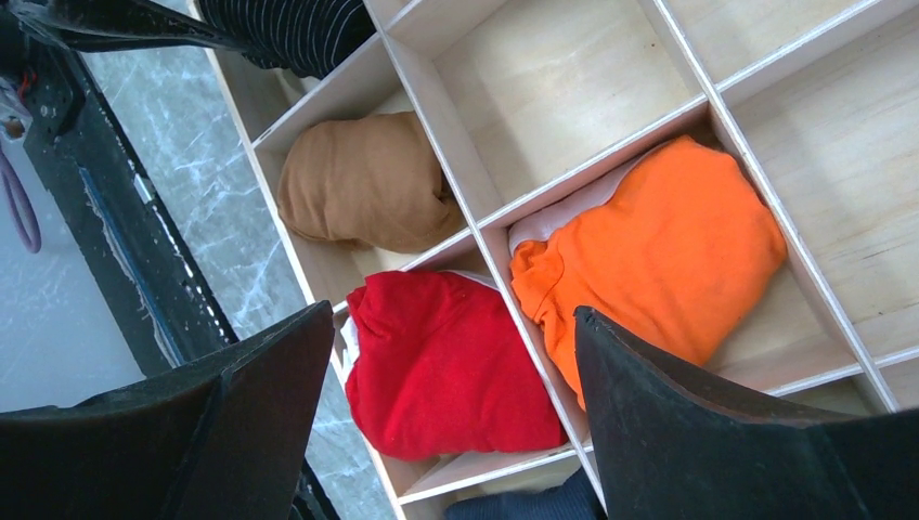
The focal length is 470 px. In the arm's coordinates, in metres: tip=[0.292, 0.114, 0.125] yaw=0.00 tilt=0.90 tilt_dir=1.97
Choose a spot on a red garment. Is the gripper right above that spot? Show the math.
Red garment: at (444, 390)
Going straight down, the gripper lands at: (526, 290)
Gap right in the image ≈ -0.036 m
Gap up in the image ≈ -0.048 m
Image right, in the arm's axes = (cos(yaw), sin(yaw)) = (cos(0.00), sin(0.00)) = (1.000, 0.000)
Image up, in the arm's axes = (-sin(yaw), cos(yaw)) = (0.000, 1.000)
Move = gap right · image right + gap up · image up = -0.036 · (1.000, 0.000) + (-0.048) · (0.000, 1.000) = (-0.036, -0.048) m
Goal = tip + move = (0.292, 0.114) + (-0.036, -0.048) = (0.256, 0.066) m
Distance to move = √((-0.036)² + (-0.048)²) = 0.060 m
Lined up (within 0.02 m)? 0.060 ≥ 0.02, so no
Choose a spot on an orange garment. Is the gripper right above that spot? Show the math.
Orange garment: at (664, 257)
Going straight down, the gripper lands at: (526, 290)
Gap right in the image ≈ 0.058 m
Gap up in the image ≈ 0.017 m
Image right, in the arm's axes = (cos(yaw), sin(yaw)) = (cos(0.00), sin(0.00)) = (1.000, 0.000)
Image up, in the arm's axes = (-sin(yaw), cos(yaw)) = (0.000, 1.000)
Move = gap right · image right + gap up · image up = 0.058 · (1.000, 0.000) + 0.017 · (0.000, 1.000) = (0.058, 0.017) m
Goal = tip + move = (0.292, 0.114) + (0.058, 0.017) = (0.350, 0.131) m
Distance to move = √(0.058² + 0.017²) = 0.060 m
Lined up (within 0.02 m)? 0.060 ≥ 0.02, so no
